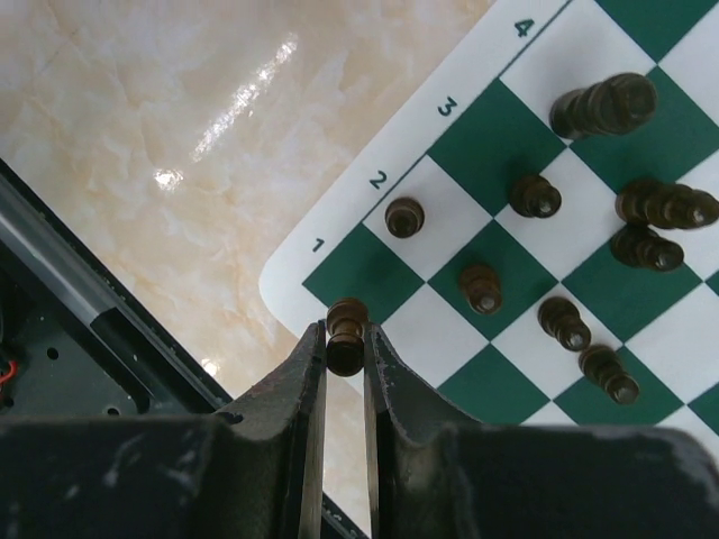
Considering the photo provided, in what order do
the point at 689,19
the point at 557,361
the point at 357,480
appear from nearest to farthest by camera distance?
1. the point at 689,19
2. the point at 557,361
3. the point at 357,480

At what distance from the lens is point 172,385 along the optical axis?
0.22 m

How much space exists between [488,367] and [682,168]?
10.4cm

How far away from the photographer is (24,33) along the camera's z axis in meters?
0.18

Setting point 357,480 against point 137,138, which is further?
point 357,480

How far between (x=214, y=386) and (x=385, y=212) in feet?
0.40

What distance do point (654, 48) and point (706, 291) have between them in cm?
9.2

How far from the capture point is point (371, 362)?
0.11 meters

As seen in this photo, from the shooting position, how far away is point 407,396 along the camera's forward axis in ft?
0.28

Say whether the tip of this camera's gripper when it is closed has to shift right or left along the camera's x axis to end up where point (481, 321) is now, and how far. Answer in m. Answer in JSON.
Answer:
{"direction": "right", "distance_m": 0.054}

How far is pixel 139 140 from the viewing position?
0.19 meters

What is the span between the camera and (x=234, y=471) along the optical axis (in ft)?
0.13

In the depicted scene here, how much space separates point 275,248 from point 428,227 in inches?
2.58

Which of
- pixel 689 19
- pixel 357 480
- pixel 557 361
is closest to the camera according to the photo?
pixel 689 19

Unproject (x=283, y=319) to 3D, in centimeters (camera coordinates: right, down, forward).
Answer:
(-3.4, 2.1, 19.6)

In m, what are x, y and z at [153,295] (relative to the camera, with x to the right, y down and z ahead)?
(-0.096, 0.011, 0.205)

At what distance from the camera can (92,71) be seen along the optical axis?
7.23 inches

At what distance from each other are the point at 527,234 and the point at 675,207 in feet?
0.17

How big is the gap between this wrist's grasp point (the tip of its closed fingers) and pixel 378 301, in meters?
0.04

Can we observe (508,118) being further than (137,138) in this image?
No

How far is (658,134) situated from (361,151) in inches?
4.26

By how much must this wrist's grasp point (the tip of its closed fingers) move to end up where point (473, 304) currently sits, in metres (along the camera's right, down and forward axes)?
(0.044, -0.009, 0.007)

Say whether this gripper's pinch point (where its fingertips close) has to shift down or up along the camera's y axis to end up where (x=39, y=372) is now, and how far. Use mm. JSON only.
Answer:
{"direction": "down", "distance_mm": 29}

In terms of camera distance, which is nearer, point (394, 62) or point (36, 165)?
point (394, 62)

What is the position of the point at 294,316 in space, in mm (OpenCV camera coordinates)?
(-28, 19, 195)

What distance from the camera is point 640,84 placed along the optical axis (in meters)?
0.11

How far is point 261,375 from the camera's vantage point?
0.21 meters
